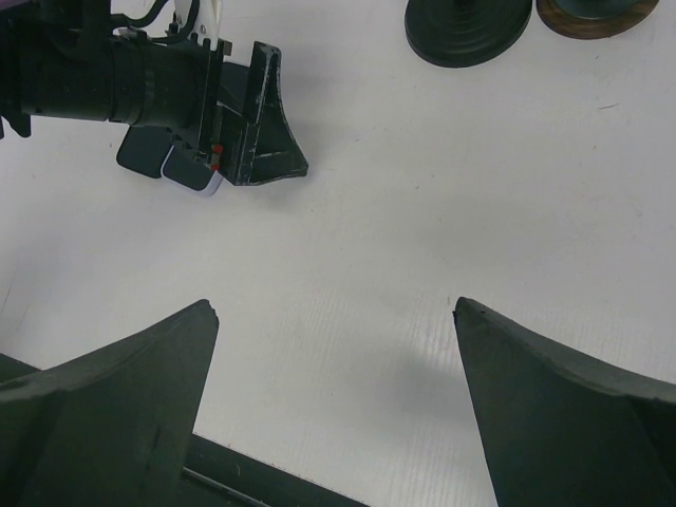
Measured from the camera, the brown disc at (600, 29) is 335 mm away.
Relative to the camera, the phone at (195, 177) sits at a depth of 434 mm.
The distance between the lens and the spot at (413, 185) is 362 mm.
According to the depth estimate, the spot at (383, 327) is 342 mm from the camera.
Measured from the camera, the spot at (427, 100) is 376 mm away.
